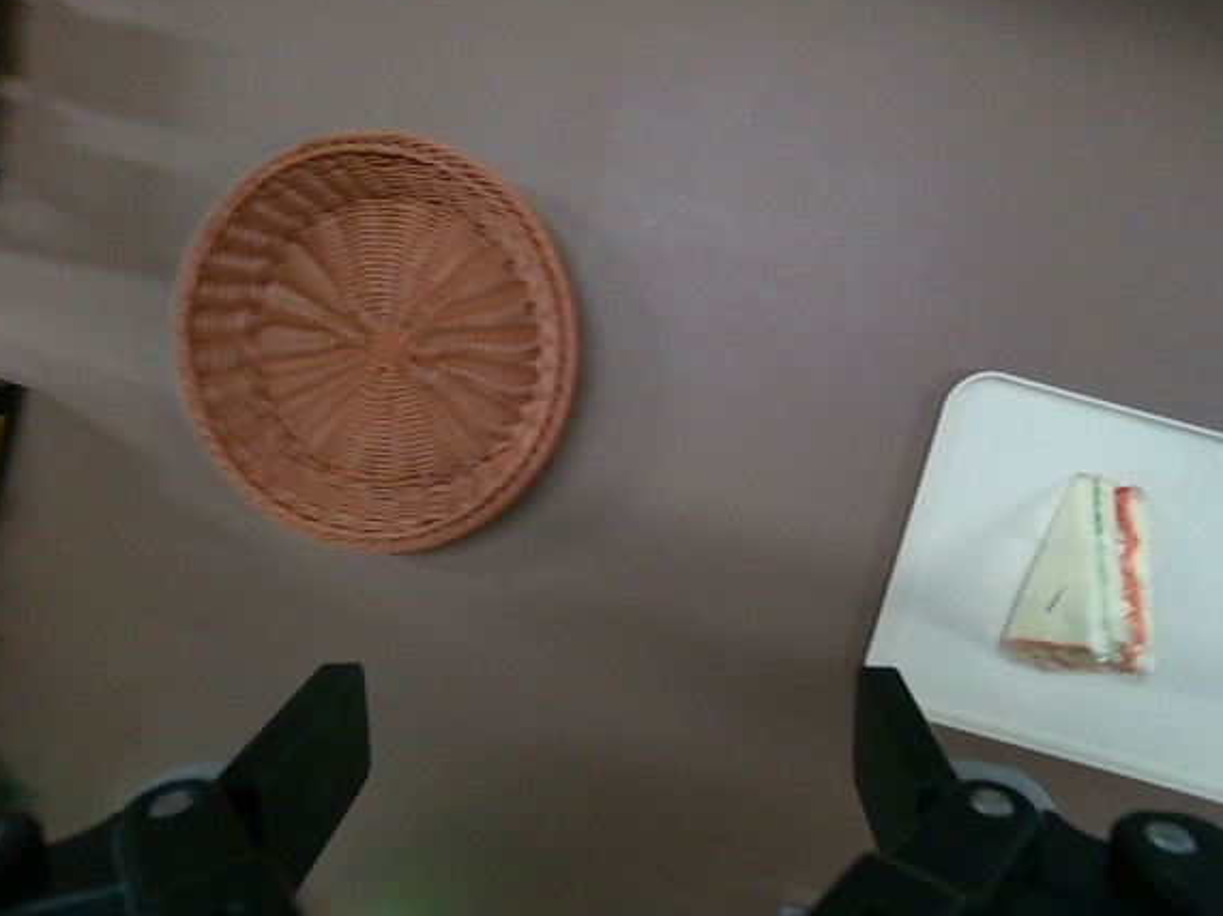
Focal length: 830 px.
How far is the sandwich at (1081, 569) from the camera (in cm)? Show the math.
True span ~ 14.0 cm
Opposite edges: (1076, 669), (1087, 474)
Apparent span = sqrt((1087 - 1076)**2 + (669 - 474)**2) = 195 px
Distance from the camera = focal length * true span / apparent span = 830 * 14.0 / 195 = 59.6 cm
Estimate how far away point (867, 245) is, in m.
0.605
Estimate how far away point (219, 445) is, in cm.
59.6
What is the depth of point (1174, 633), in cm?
61.5
